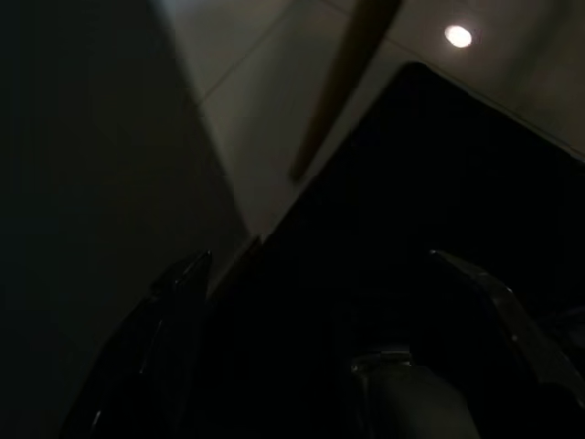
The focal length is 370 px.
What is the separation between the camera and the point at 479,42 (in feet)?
2.812

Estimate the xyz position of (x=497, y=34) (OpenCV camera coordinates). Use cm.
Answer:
(49.1, -45.0, 86.2)

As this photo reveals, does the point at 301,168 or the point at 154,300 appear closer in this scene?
the point at 154,300

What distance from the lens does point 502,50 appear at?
2.789 ft

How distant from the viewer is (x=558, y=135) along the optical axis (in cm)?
79.6

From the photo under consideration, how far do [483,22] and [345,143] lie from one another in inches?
18.94

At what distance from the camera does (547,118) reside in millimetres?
807

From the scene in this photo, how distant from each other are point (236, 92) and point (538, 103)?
0.687 meters

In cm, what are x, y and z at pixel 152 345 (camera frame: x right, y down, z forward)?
(-2.7, 2.4, 7.0)

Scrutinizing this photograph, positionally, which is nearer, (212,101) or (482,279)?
(482,279)

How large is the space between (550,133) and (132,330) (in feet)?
3.178

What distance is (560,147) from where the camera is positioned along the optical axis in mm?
788

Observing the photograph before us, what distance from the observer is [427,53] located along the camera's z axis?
0.849 m

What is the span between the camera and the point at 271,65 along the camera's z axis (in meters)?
0.846

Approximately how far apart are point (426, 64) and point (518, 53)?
225mm

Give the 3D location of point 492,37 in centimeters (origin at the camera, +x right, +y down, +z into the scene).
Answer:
(47.6, -43.9, 86.0)

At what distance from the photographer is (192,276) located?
0.093m

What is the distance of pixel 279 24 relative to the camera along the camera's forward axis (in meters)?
0.881

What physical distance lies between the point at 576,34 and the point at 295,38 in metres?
0.669

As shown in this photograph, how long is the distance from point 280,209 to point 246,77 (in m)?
0.334

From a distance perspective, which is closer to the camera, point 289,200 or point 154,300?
point 154,300
